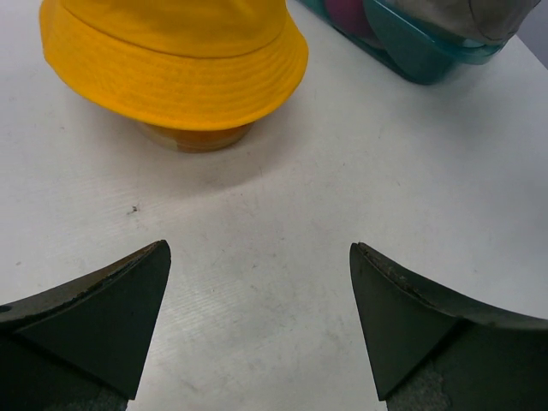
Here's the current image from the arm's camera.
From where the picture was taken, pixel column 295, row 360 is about 30.7 cm away.
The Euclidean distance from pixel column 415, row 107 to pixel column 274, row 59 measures 27.6 cm.
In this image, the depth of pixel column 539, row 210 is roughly 44.1 cm.
